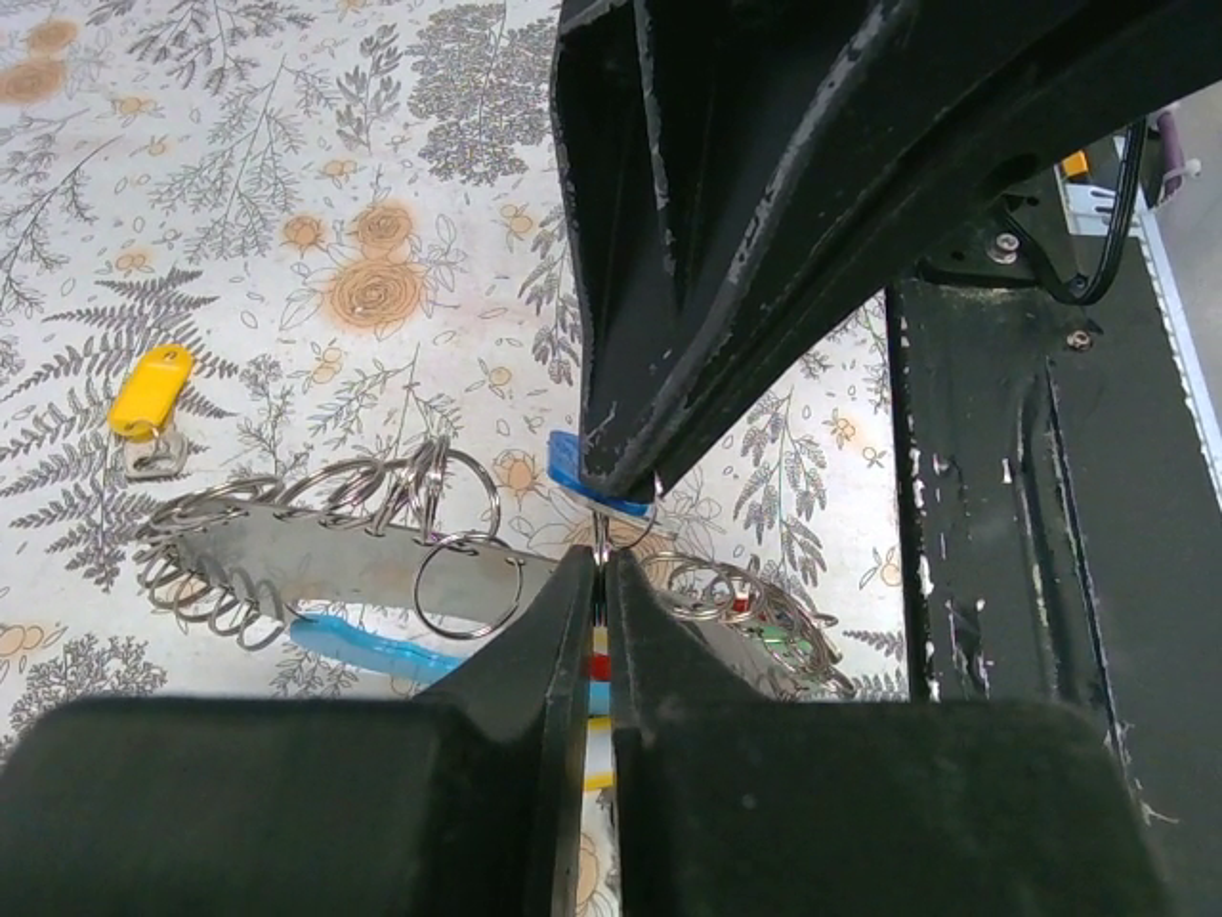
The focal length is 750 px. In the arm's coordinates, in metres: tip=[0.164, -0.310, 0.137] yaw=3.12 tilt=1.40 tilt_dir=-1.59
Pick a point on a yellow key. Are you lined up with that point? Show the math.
Yellow key: at (142, 409)
Going straight down, the gripper lands at: (596, 560)
Error right in the image ~ -0.191 m
Error up in the image ~ 0.114 m
Image right, in the arm's axes = (cos(yaw), sin(yaw)) = (cos(3.12), sin(3.12)) = (-1.000, 0.022)
Image up, in the arm's axes = (-sin(yaw), cos(yaw)) = (-0.022, -1.000)
Move = error right * image right + error up * image up = -0.191 * (-1.000, 0.022) + 0.114 * (-0.022, -1.000) = (0.188, -0.118) m
Target = tip + move = (0.164, -0.310) + (0.188, -0.118) = (0.352, -0.428) m
Length of the move = sqrt(0.188**2 + (-0.118)**2) = 0.222 m
Lined up (within 0.02 m)? 0.222 >= 0.02, so no
